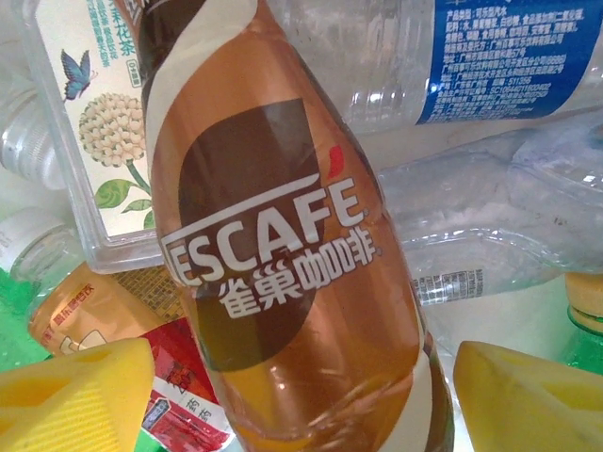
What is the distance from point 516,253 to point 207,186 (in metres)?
0.10

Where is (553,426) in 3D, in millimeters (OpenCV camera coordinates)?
(42, 33, 60)

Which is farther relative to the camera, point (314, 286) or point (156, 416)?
point (156, 416)

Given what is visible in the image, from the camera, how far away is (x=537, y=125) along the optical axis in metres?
0.13

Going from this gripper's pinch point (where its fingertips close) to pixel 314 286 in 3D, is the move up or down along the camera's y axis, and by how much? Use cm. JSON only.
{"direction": "up", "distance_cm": 2.2}

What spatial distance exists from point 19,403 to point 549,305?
19.9 centimetres

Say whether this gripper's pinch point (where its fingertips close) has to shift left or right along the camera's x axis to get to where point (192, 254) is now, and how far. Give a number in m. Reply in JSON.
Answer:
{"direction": "left", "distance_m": 0.023}

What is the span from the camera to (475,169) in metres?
0.12

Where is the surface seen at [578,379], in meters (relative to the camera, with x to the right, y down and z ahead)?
(0.054, 0.030, 0.071)

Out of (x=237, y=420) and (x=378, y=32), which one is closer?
(x=237, y=420)

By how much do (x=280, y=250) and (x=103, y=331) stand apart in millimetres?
108

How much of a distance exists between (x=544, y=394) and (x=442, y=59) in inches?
3.27

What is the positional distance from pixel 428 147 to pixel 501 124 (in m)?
0.03

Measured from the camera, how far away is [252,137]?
0.234 feet

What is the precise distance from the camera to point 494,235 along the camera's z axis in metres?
0.12

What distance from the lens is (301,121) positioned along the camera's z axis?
74 mm

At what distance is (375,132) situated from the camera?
12.3 centimetres

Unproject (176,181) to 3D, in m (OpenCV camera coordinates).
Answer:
(-0.025, -0.009, 0.074)

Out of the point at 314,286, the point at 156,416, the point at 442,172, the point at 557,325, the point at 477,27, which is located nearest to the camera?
the point at 314,286

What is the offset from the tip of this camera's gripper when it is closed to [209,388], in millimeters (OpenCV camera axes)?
(-36, 29, 48)

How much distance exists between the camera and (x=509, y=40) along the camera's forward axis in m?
0.10

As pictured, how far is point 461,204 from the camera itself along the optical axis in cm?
11.8

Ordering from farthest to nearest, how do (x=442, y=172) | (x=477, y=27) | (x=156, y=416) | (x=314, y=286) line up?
(x=156, y=416), (x=442, y=172), (x=477, y=27), (x=314, y=286)

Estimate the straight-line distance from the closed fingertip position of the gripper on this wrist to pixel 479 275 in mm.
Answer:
66

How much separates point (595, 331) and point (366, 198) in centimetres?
11.9

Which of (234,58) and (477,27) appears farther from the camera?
(477,27)

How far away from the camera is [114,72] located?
10.9 centimetres
